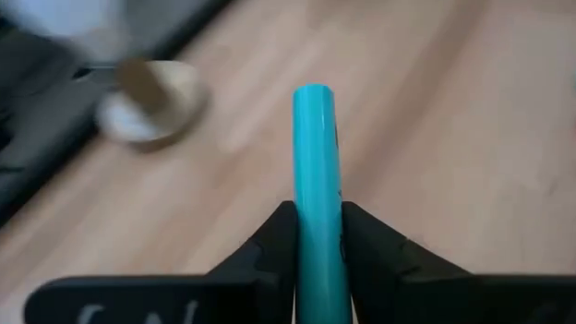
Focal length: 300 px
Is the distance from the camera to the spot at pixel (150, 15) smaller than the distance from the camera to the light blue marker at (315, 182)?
no

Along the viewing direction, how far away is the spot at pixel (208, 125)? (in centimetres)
approx. 28.0cm

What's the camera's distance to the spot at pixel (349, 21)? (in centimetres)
approx. 30.7cm

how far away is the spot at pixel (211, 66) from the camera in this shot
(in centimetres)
approx. 32.2cm

